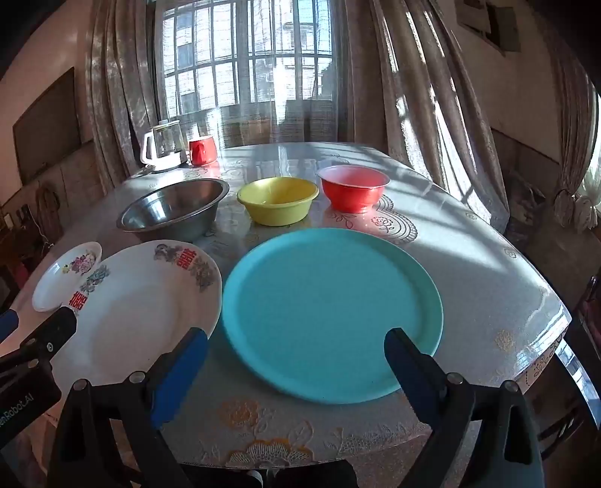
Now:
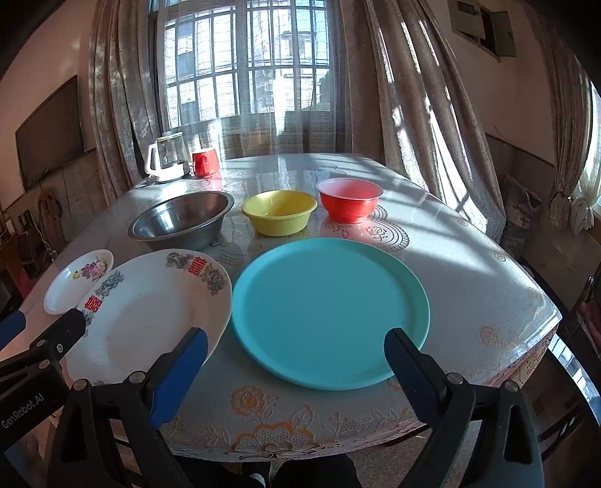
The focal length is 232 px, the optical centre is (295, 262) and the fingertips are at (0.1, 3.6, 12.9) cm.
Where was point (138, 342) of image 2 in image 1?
[124, 342]
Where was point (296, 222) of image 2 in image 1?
[296, 211]
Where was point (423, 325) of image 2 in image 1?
[436, 329]
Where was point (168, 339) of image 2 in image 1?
[155, 340]
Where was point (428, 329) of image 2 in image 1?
[441, 333]
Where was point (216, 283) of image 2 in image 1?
[206, 278]
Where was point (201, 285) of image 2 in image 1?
[190, 280]
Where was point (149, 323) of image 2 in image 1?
[135, 321]
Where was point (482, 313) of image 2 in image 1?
[495, 314]
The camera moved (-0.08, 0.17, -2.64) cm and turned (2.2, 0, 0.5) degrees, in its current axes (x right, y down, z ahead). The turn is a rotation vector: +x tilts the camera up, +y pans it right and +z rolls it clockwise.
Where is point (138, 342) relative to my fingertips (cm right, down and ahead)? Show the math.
Same point in image 1: (124, 342)
Lens distortion: too large to triangulate
Depth by eye ≈ 18.2 cm
Right of the camera ≈ -15.6 cm
Down from the camera ≈ 8.0 cm
From the fingertips = (right, down, depth) - fingertips = (-15.6, 8.0, 18.2) - (0.1, 3.6, 12.9) = (-15.7, 4.4, 5.3) cm
Would closing now pinch that exact spot? no
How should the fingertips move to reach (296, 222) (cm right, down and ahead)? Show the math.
Same point in image 1: (296, 211)
Lens distortion: small
Without the rotation = (296, 211) rotated by (-2.2, 0, -0.5) degrees = (296, 220)
Disparity in y = 220 - 222 = -2 px, too small to triangulate
Depth by eye ≈ 32.5 cm
Right of the camera = (x - centre x) * depth / focal length = (296 - 295) * 32.5 / 232 = 0.1 cm
Down from the camera = (y - centre y) * depth / focal length = (222 - 262) * 32.5 / 232 = -5.6 cm
From the fingertips = (right, down, depth) - fingertips = (0.1, -5.6, 32.5) - (0.1, 3.6, 12.9) = (0.0, -9.2, 19.6) cm
Would closing now pinch that exact spot? no
